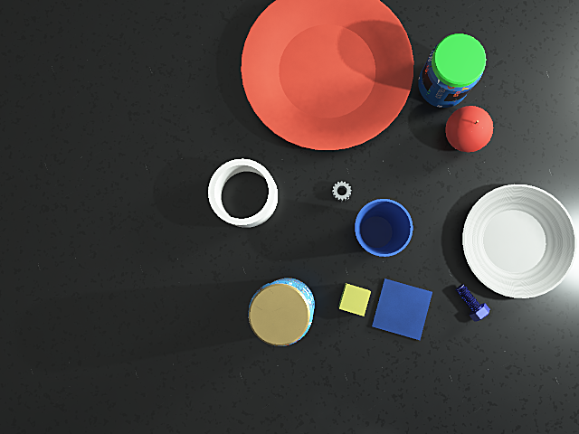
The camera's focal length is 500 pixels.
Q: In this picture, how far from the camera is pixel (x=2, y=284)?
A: Approx. 76.4 centimetres.
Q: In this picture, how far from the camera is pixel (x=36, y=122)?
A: Approx. 78.5 centimetres.
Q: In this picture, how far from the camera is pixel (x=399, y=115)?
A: Approx. 75.0 centimetres.
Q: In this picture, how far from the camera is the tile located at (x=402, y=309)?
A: Approx. 71.7 centimetres.
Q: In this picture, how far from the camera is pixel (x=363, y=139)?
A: Approx. 72.6 centimetres.
